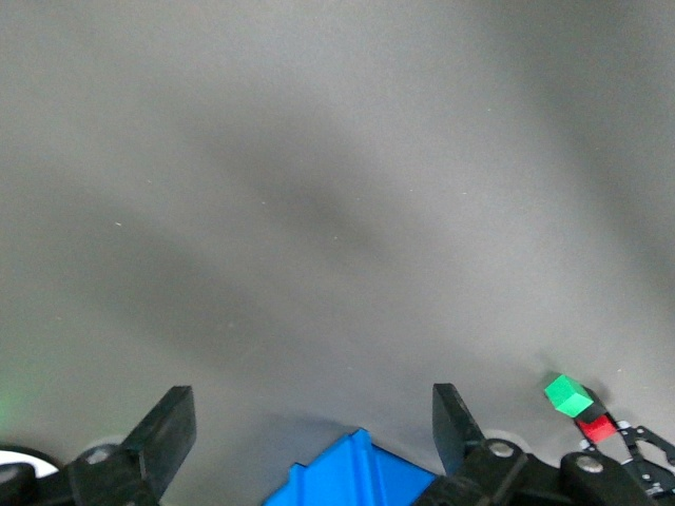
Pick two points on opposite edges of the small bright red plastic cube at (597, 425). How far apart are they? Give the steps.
Real span ≈ 3.6 cm
Edges: (584, 433), (608, 419)
Span in pixels = √((608 − 584)² + (433 − 419)²) = 28 px
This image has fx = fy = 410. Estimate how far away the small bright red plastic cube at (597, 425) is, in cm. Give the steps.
Distance from the camera = focal length × real span / span in pixels = 410 × 3.6 / 28 = 52.7 cm
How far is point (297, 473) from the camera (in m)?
0.592
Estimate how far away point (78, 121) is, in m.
0.346
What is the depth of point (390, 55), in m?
0.340
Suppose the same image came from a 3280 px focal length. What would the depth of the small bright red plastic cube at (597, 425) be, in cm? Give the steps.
Distance from the camera = focal length × real span / span in pixels = 3280 × 3.6 / 28 = 421.7 cm
